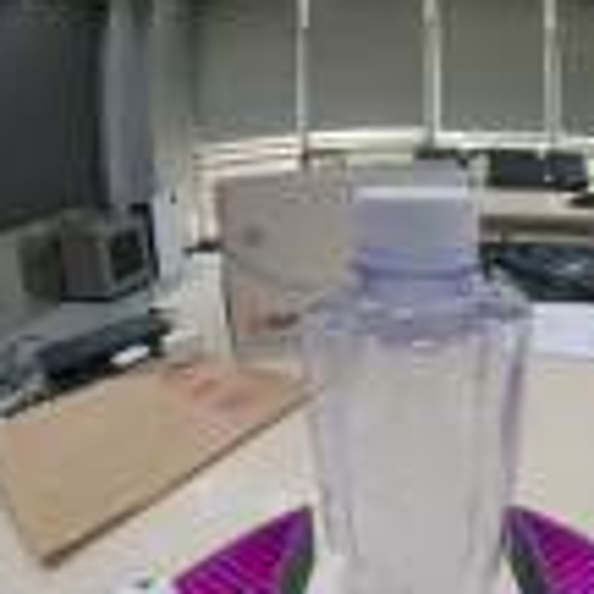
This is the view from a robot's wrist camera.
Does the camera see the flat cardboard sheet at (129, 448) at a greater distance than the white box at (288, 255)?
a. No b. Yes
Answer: a
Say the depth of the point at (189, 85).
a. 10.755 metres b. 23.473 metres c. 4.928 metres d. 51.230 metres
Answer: c
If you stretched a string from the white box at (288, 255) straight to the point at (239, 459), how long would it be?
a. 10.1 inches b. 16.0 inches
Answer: a
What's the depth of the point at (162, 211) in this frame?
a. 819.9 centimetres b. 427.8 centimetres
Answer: b
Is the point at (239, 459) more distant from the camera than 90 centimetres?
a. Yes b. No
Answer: b
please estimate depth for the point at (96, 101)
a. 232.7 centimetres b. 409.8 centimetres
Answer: b
